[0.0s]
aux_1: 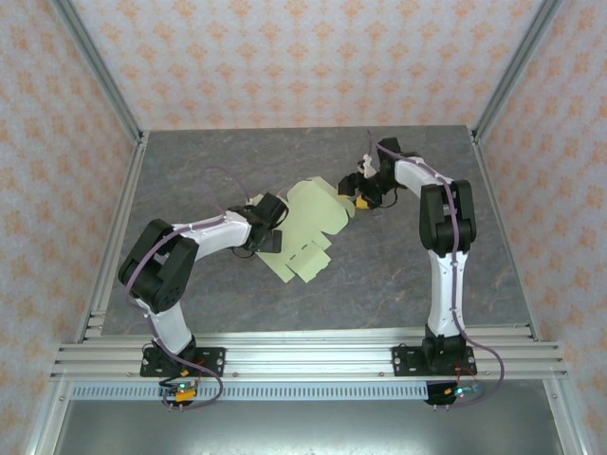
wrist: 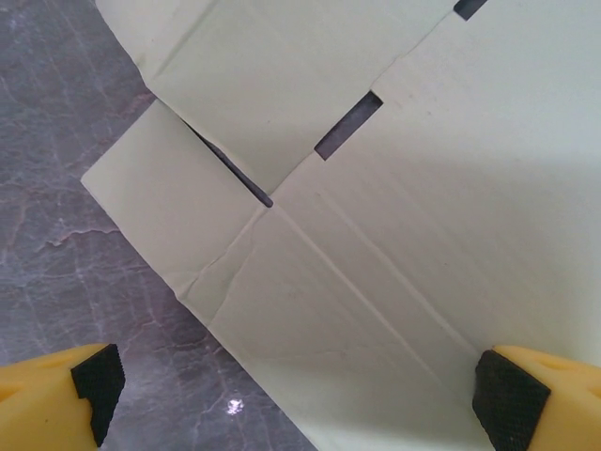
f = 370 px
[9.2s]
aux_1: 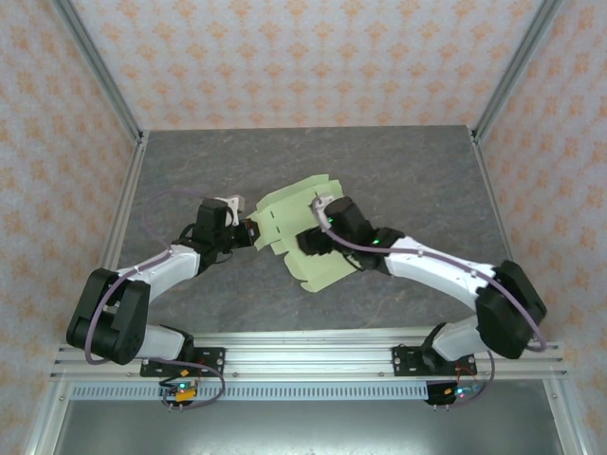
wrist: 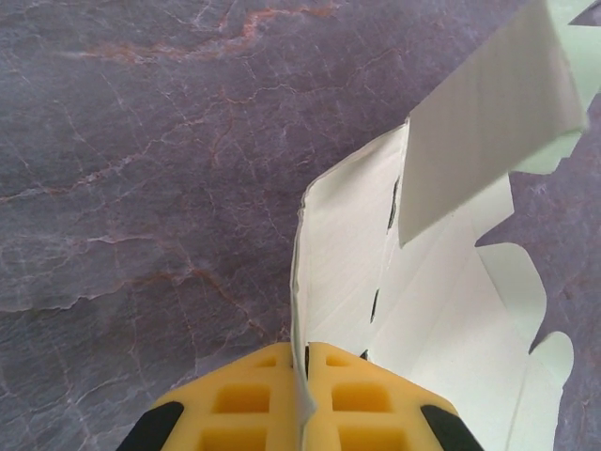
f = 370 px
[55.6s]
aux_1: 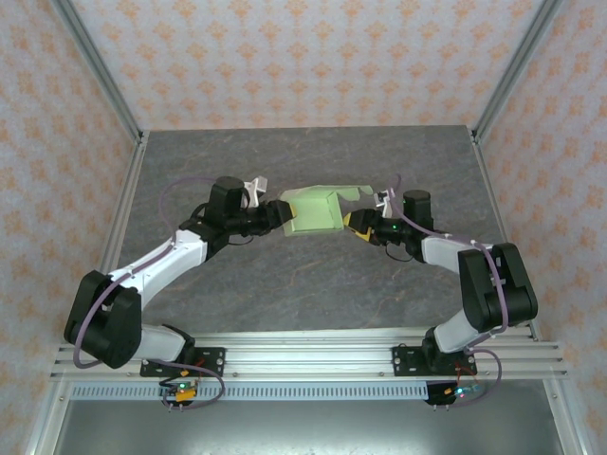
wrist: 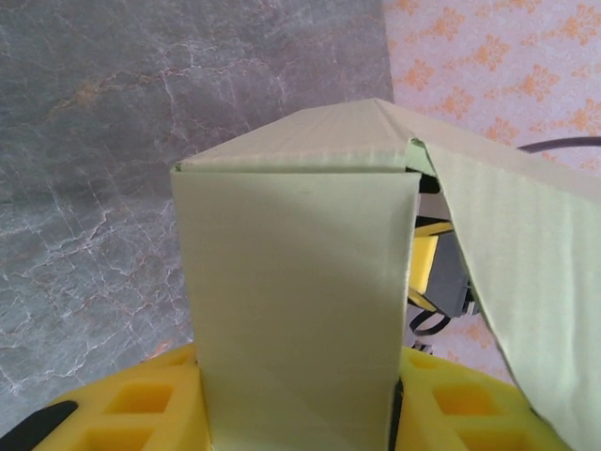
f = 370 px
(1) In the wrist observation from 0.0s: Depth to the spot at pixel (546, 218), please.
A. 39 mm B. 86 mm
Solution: B. 86 mm
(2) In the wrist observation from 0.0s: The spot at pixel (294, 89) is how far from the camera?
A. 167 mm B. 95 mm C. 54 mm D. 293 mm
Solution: B. 95 mm
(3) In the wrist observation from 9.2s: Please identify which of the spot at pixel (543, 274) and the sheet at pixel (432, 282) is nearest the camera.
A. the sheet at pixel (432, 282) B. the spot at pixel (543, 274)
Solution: A. the sheet at pixel (432, 282)
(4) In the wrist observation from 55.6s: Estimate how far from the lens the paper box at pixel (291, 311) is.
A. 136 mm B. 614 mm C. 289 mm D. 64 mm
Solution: D. 64 mm
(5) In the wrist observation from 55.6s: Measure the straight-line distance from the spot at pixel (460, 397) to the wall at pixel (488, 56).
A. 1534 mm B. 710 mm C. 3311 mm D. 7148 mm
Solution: B. 710 mm
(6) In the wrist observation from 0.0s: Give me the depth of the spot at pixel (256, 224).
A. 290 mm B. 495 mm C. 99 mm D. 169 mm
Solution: C. 99 mm
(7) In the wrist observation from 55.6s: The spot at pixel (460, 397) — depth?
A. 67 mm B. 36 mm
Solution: A. 67 mm
